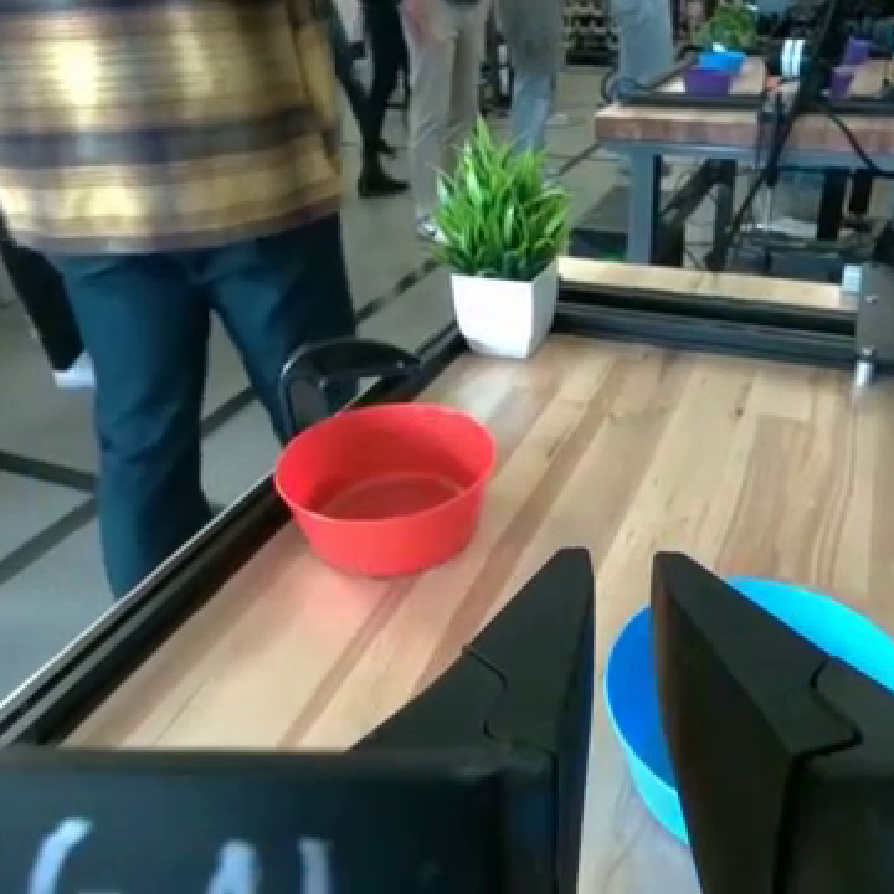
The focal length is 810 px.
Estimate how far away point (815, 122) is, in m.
1.545
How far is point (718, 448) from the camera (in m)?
0.541
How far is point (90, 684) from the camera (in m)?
0.359
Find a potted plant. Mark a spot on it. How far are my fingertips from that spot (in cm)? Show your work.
Where the fingertips would meet: pixel (634, 597), depth ≈ 11.0 cm
Potted plant: pixel (500, 219), depth ≈ 59.8 cm
Forward = object depth − fingertip depth = 59.8 − 11.0 = 48.8 cm
Right of the fingertips ≈ -5.4 cm
Down from the fingertips ≈ -19.5 cm
Distance = √(forward² + right² + down²) = √(48.8² + (-5.4)² + (-19.5)²) = 52.8 cm
